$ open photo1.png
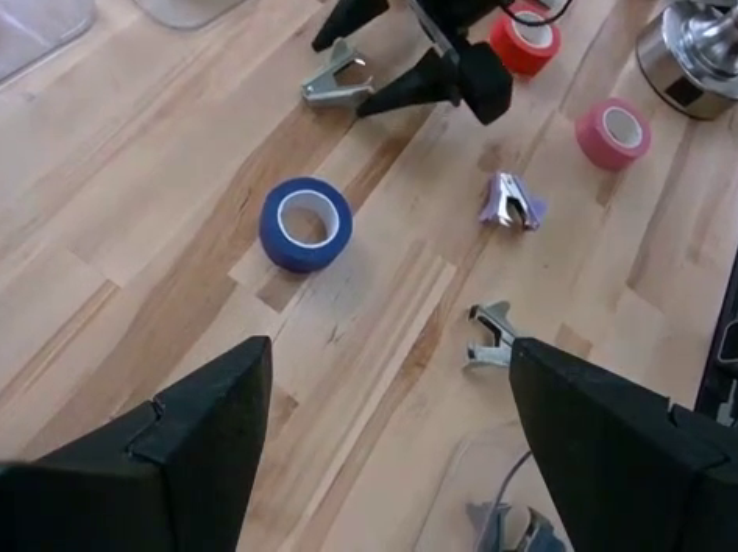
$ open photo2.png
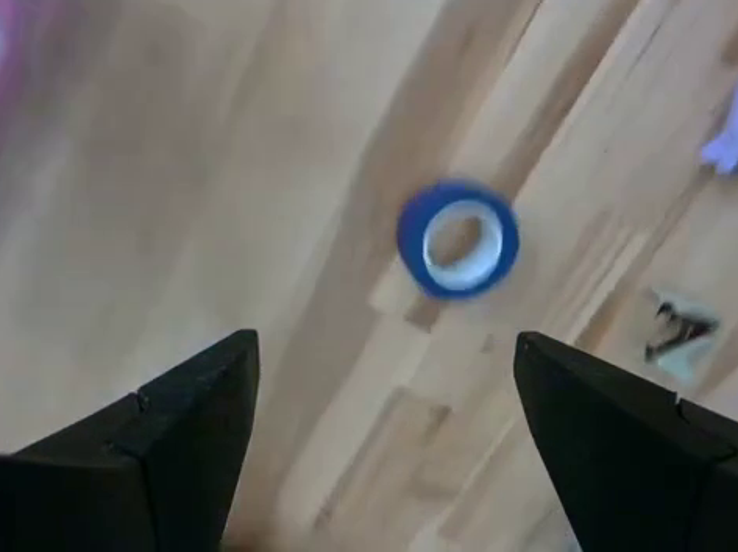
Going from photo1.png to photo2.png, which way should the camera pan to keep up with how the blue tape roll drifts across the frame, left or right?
Right
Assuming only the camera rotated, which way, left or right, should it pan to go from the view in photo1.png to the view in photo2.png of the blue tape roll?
Left
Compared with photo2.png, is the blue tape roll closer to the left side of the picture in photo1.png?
Yes
